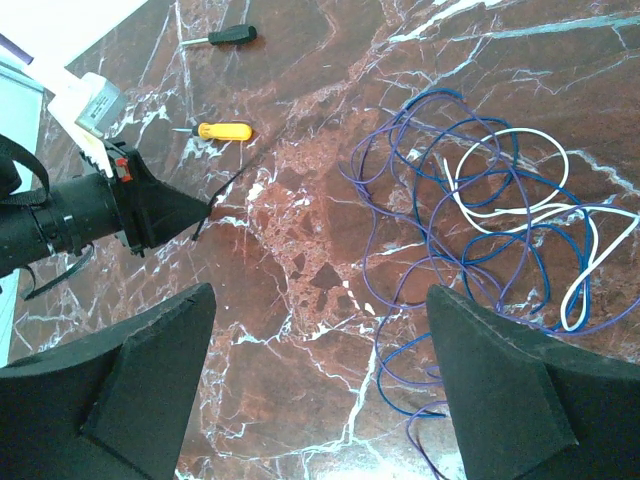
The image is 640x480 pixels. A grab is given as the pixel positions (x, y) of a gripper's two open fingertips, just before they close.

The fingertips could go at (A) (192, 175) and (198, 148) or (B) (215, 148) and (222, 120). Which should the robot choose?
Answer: B

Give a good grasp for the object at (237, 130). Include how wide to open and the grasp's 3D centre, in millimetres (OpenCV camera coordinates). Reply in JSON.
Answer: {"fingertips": [[225, 149], [233, 119]], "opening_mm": 36, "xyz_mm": [-105, -122, 440]}

